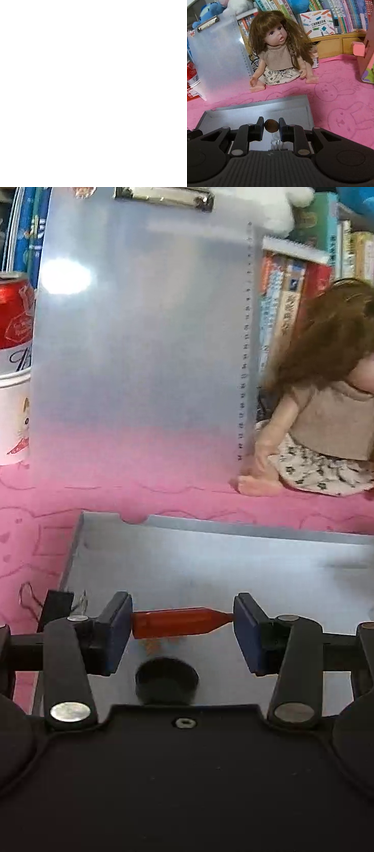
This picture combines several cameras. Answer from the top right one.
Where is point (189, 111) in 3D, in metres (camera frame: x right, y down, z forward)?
(-0.410, 0.086, 0.392)

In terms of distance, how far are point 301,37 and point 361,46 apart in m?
0.183

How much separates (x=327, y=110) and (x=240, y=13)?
16.48 inches

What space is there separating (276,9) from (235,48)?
220 mm

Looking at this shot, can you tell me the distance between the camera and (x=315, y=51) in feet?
1.124

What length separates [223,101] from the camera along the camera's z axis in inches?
15.13

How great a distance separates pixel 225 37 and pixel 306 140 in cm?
41.5

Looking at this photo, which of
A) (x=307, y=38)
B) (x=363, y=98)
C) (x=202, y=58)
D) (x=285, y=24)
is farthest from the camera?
(x=202, y=58)

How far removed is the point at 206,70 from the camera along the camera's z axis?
0.365 metres

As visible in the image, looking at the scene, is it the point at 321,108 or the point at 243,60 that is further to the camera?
the point at 243,60

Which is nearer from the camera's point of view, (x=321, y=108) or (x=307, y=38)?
(x=321, y=108)

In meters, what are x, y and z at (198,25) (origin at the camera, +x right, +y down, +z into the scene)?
(-0.345, -0.296, 0.324)

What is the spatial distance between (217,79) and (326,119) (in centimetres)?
38.1

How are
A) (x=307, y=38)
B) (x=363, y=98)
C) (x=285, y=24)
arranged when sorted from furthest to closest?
1. (x=307, y=38)
2. (x=285, y=24)
3. (x=363, y=98)

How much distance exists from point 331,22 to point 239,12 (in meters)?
0.337

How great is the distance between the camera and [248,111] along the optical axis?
280 millimetres

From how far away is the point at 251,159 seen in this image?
49 mm

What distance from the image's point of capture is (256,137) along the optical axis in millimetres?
92

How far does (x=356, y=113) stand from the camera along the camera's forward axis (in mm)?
209

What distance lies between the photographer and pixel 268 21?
251 mm

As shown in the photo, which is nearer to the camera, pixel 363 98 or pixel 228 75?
pixel 363 98

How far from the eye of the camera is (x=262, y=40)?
0.285 metres

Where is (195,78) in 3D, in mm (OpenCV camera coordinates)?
(-333, -60, 354)
